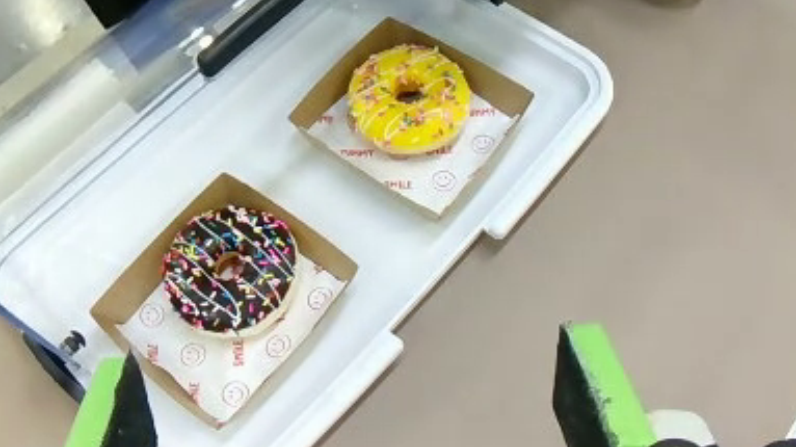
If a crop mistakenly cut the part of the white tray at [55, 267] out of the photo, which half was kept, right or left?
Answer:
Right.
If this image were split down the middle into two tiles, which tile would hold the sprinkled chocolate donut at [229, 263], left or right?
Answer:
Left.
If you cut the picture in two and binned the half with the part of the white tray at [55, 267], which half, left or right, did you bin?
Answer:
Left.
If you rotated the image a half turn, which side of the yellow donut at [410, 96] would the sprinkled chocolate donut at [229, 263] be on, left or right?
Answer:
Right.
